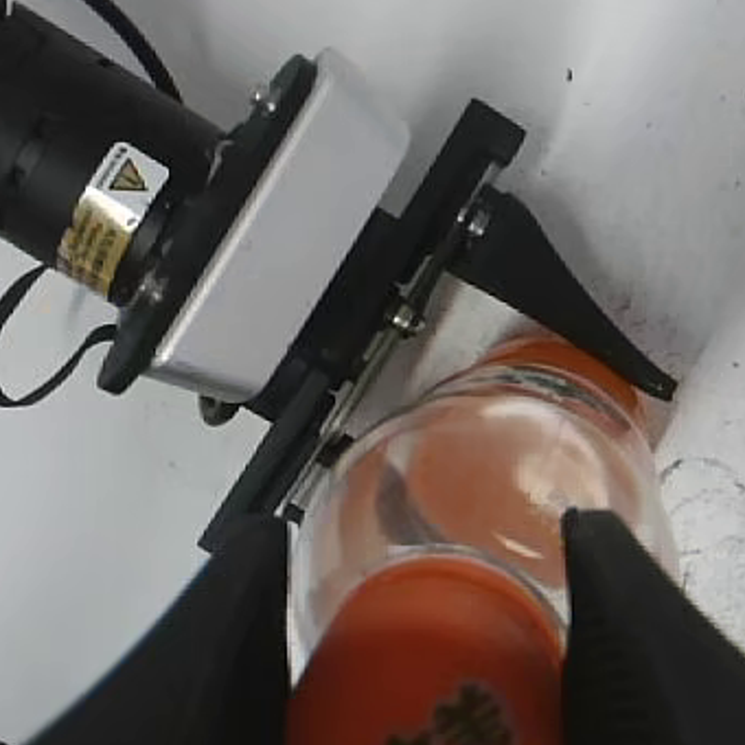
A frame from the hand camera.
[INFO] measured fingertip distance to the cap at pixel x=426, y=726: 1.7 centimetres
